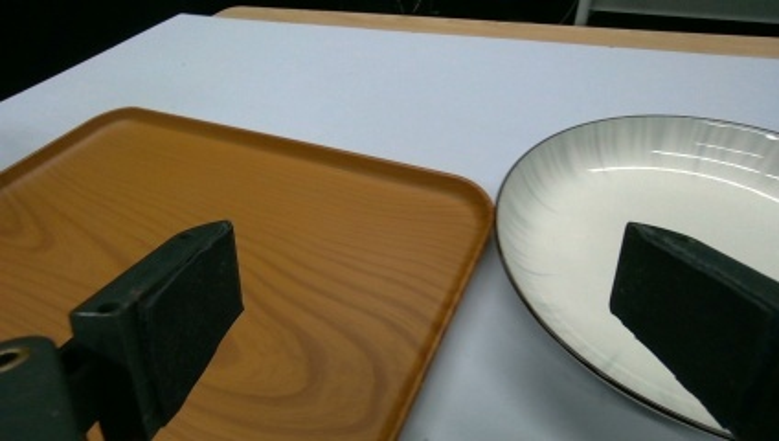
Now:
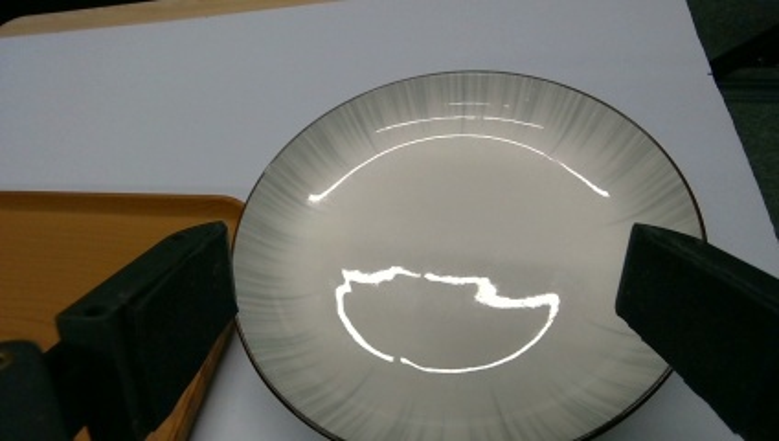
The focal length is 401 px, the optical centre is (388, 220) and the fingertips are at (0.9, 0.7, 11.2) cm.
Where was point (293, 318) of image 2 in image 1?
[536, 290]
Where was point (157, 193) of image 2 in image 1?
[392, 161]
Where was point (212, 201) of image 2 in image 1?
[446, 178]
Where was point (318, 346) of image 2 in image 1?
[569, 317]
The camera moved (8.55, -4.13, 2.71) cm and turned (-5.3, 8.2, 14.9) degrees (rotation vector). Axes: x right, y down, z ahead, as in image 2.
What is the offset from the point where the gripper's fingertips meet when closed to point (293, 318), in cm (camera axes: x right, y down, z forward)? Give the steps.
In image 1: (536, 290)
Lens distortion: small
Without the rotation = (536, 290) rotated by (5.3, -8.2, -14.9) degrees = (481, 219)
Parallax in x = 481 - 293 = 188 px
Pixels from centre = 481 - 388 = 93 px
Depth = (focal length * move right - pixels from centre * move ahead) / parallax = (401 * 8.55 - 93 * 2.71) / 188 = (3428.55 - 252.03) / 188 = 3176.52 / 188 = 16.9 cm
Right of the camera = (x - centre x) * depth / focal length = (293 - 388) * 16.9 / 401 = -4.0 cm
Down from the camera = (y - centre y) * depth / focal length = (318 - 220) * 16.9 / 401 = 4.1 cm
From the fingertips = (right, down, depth) - fingertips = (-4.0, 4.1, 16.9) - (0.9, 0.7, 11.2) = (-4.9, 3.4, 5.7) cm
Between the fingers? no
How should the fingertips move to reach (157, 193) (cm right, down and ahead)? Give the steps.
In image 1: (392, 161)
Lens distortion: small
Without the rotation = (392, 161) rotated by (5.3, -8.2, -14.9) degrees = (314, 130)
Parallax in x = 314 - 157 = 157 px
Pixels from centre = 314 - 388 = -74 px
Depth = (focal length * move right - pixels from centre * move ahead) / parallax = (401 * 8.55 - (-74) * 2.71) / 157 = (3428.55 - (-200.54)) / 157 = 3629.09 / 157 = 23.1 cm
Right of the camera ≈ -13.5 cm
Down from the camera ≈ -1.5 cm
From the fingertips = (right, down, depth) - fingertips = (-13.5, -1.5, 23.1) - (0.9, 0.7, 11.2) = (-14.4, -2.2, 11.9) cm
Between the fingers? no
